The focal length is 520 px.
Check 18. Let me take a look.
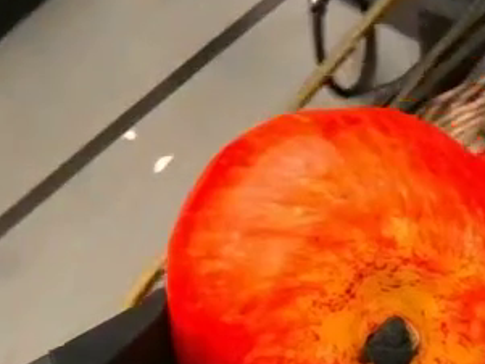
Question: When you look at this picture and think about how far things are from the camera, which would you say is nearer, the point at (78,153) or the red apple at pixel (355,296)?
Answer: The red apple at pixel (355,296).

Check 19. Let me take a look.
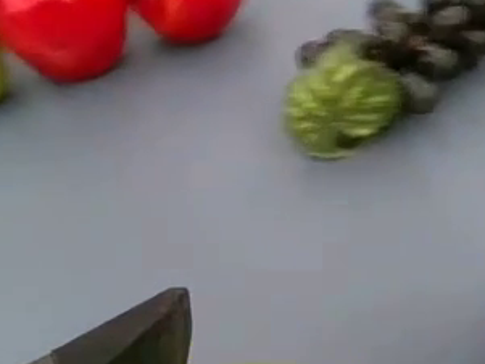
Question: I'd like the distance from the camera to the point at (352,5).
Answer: 1.1 feet.

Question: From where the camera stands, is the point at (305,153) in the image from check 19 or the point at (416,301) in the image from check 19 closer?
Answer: The point at (416,301) in the image from check 19.

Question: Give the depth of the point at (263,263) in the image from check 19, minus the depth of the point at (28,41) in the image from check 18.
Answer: -5.9 feet.

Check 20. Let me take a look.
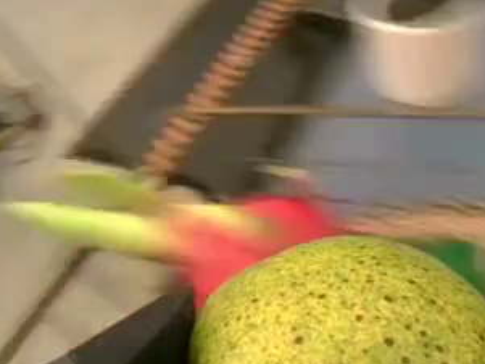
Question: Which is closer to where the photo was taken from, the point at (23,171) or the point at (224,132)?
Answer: The point at (224,132).

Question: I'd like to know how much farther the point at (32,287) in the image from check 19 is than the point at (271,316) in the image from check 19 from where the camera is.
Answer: 0.1 feet.

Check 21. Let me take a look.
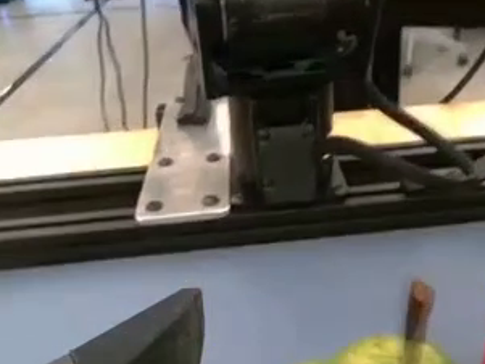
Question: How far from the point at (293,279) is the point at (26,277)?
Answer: 0.4 feet.

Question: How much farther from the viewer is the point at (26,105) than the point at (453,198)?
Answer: 8.9 feet.

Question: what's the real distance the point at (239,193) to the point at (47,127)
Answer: 8.5 feet.

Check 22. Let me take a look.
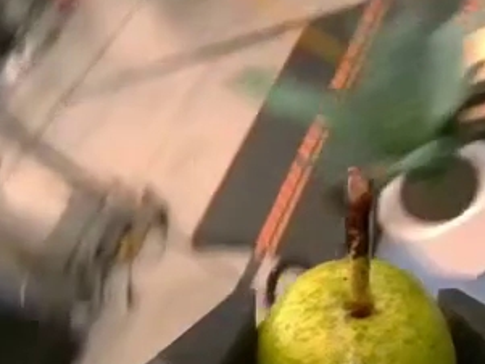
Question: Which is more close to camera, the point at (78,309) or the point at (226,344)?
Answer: The point at (226,344).

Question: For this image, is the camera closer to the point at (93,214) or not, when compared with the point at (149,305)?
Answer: Nope.

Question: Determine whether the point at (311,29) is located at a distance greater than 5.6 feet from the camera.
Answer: Yep.

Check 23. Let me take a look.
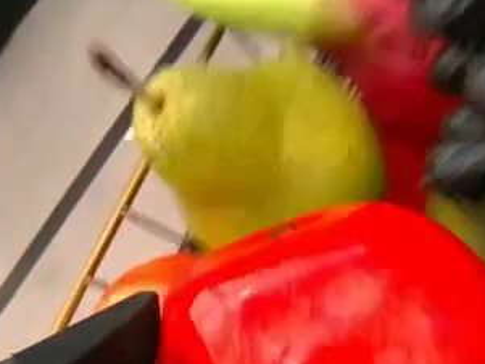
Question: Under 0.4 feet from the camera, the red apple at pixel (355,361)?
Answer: Yep.

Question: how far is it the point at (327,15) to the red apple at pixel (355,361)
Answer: 0.4 feet.

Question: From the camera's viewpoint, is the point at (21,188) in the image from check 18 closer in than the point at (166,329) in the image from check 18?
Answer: Nope.

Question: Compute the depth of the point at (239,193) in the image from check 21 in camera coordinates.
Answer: 0.9 feet.

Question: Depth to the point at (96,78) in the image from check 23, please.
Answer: 5.9 feet.

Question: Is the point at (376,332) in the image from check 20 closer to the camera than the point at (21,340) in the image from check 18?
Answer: Yep.

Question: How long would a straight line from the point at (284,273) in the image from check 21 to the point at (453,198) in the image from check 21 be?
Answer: 0.3 feet.

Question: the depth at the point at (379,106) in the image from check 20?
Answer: 1.5 feet.

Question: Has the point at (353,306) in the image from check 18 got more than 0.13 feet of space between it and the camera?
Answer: Yep.

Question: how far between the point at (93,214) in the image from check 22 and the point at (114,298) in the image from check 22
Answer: 1.9 feet.

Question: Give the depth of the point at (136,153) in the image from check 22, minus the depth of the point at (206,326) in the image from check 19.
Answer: 10.4 feet.

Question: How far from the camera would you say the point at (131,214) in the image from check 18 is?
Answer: 4.6 feet.

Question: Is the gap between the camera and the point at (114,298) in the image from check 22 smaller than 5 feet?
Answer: Nope.

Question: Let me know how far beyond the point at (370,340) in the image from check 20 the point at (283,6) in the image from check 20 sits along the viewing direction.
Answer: 1.6 feet.

